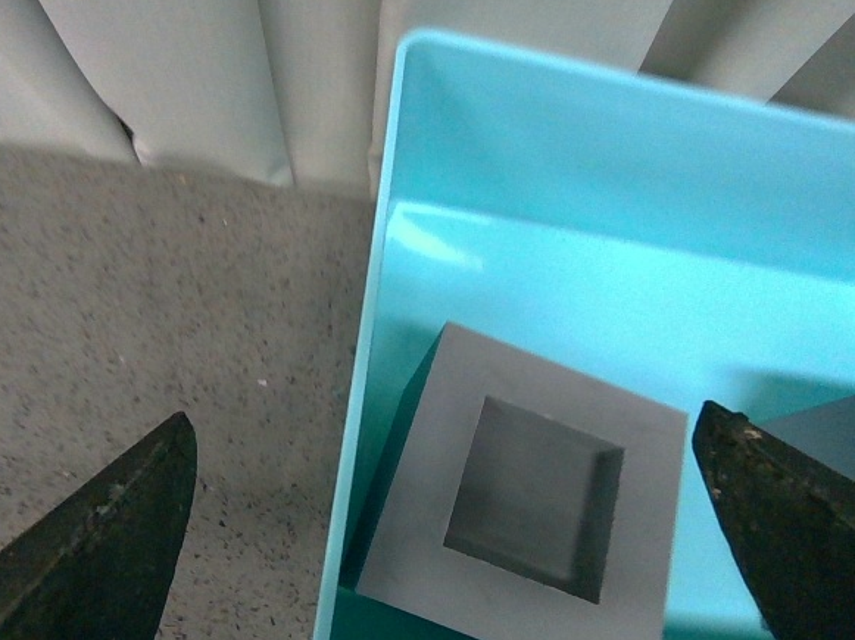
Robot, how far are your fingertips from the box @ (643, 231) (centimeters)?
Answer: 27.2 centimetres
Robot, how far are your fingertips from the square-recess cube @ (520, 523) (centimeters)?
Answer: 10.3 centimetres
